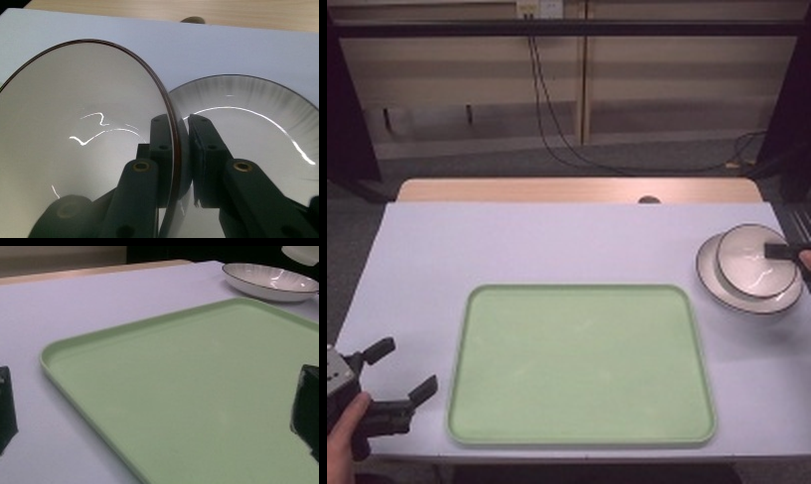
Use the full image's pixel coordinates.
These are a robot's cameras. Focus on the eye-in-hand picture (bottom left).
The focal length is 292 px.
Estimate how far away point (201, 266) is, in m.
0.682
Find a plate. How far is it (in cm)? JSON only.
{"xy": [272, 280], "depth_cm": 60.0}
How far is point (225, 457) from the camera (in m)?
0.201
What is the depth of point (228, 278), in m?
0.532
